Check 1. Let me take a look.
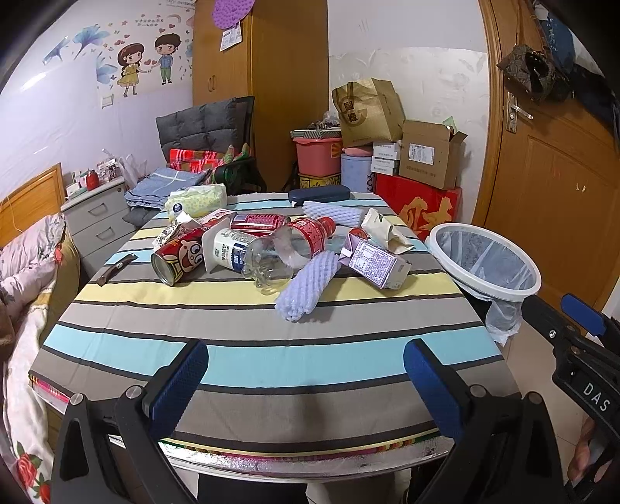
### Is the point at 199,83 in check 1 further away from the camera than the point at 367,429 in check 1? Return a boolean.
True

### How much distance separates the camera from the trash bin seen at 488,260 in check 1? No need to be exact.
41 cm

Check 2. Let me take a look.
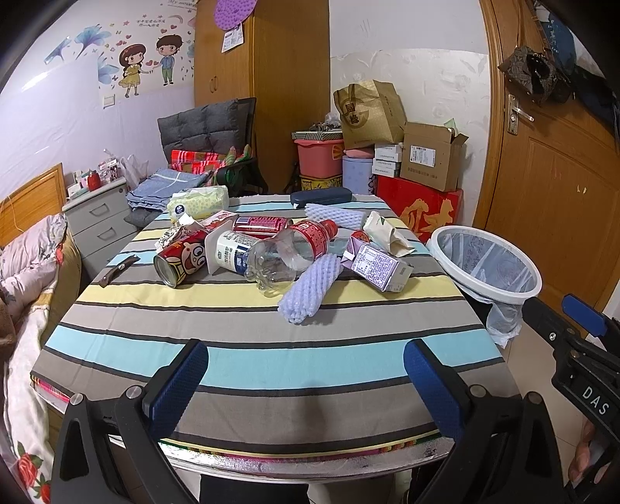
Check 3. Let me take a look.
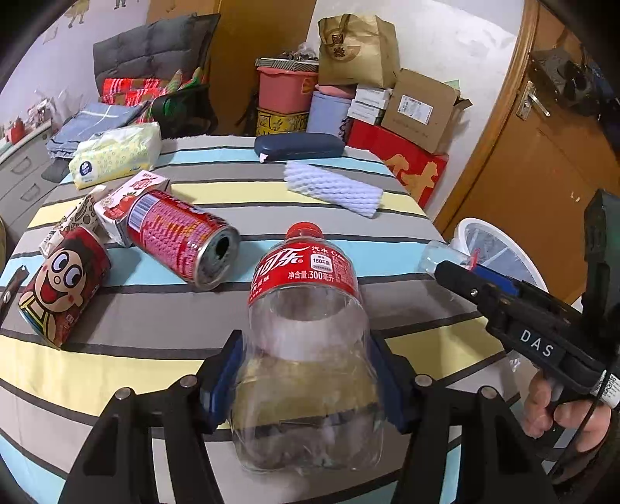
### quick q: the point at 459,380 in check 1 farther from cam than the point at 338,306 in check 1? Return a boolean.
False

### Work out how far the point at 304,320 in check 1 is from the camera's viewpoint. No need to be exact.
23 cm

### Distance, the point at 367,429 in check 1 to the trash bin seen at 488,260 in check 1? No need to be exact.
47 cm

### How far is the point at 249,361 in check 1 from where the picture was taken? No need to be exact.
19 cm

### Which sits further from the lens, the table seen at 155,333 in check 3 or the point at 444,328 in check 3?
The point at 444,328 in check 3

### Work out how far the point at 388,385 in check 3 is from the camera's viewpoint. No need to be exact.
8 cm

